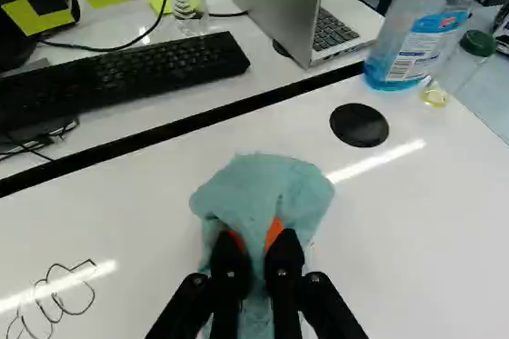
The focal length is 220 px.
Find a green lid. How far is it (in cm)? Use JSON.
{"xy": [479, 44], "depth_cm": 27.2}
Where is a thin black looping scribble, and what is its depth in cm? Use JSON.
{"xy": [57, 298], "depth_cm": 23.1}
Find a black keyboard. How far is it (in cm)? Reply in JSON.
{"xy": [13, 103], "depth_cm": 32.5}
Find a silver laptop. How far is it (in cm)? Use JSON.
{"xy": [314, 18], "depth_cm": 31.1}
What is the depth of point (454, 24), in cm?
28.2
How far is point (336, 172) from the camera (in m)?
0.31
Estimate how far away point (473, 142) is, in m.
0.33
